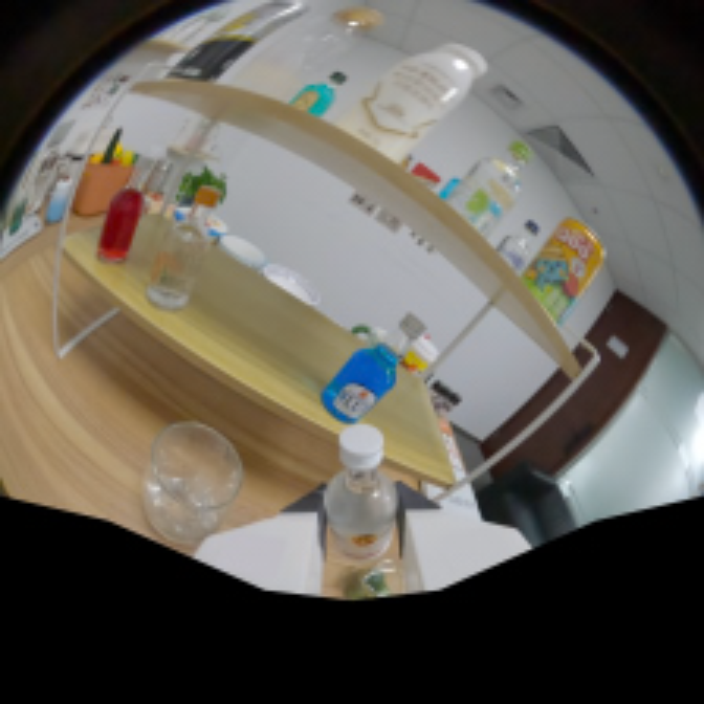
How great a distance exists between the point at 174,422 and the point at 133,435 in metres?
0.060

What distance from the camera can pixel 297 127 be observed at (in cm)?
10.4

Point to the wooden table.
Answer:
[64,394]

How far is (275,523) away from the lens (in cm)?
8.2

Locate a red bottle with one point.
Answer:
(121, 224)

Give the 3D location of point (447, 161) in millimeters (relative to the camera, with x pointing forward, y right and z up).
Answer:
(1522, 688, 1384)

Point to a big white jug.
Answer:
[416,95]

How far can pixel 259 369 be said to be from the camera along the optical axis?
0.204 m

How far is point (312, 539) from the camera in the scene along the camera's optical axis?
0.075 meters

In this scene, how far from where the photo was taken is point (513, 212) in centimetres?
167.0

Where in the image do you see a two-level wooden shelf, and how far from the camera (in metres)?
(237, 315), 0.236 metres

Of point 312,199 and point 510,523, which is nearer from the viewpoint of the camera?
point 510,523

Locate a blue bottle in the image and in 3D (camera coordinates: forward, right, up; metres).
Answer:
[363,385], at (0.202, 0.008, -0.023)

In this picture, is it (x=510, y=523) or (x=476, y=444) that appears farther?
(x=476, y=444)

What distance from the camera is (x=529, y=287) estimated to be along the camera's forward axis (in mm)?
176

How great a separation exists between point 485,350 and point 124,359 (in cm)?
249.9

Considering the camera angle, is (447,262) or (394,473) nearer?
(394,473)

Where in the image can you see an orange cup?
(99, 187)

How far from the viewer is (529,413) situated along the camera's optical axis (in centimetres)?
240.6

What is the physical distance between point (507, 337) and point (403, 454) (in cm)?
240.3

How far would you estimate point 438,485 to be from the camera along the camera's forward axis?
0.244m

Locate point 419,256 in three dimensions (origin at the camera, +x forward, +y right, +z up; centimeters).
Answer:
(188.7, 49.4, 71.9)

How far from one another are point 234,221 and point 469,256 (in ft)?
6.793
